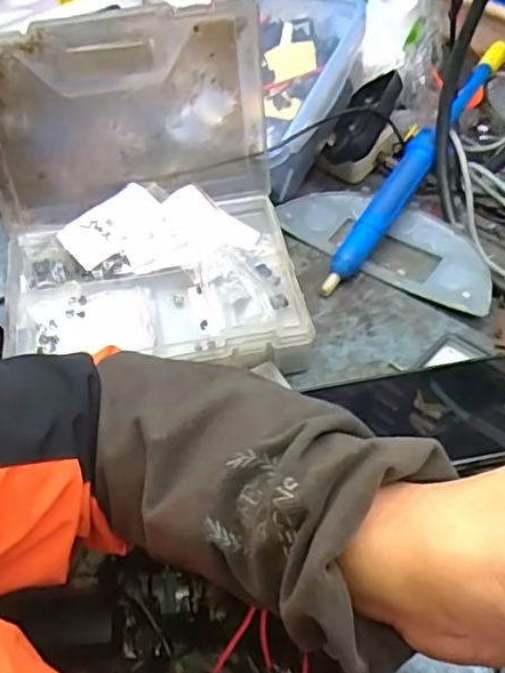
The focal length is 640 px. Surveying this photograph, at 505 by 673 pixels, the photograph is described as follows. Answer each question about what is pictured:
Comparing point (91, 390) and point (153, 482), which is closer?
point (153, 482)

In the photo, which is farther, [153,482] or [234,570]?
[153,482]

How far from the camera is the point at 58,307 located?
49.6 cm

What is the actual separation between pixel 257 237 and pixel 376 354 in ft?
0.457

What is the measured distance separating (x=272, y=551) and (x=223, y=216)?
350 mm

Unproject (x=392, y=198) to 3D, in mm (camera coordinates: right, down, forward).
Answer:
(129, -128, 601)

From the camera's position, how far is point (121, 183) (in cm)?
57.0

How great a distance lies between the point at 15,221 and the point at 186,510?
0.370m

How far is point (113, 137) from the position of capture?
1.797 ft

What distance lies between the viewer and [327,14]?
2.280 feet

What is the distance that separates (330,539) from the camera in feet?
0.753

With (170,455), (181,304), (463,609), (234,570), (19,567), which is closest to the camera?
(463,609)

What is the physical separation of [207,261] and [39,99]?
7.41 inches

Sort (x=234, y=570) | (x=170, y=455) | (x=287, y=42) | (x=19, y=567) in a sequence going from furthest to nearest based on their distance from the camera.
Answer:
1. (x=287, y=42)
2. (x=19, y=567)
3. (x=170, y=455)
4. (x=234, y=570)

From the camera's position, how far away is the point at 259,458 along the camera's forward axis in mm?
283

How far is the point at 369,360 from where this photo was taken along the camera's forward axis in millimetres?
530

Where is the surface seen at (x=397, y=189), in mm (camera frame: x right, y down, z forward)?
(134, -137, 604)

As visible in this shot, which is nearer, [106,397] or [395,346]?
[106,397]

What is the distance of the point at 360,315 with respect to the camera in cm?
56.4

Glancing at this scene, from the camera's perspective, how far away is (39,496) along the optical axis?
0.326 m

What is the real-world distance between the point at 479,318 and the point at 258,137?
9.70 inches

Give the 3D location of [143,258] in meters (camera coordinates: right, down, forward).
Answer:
(-0.090, -0.063, 0.523)
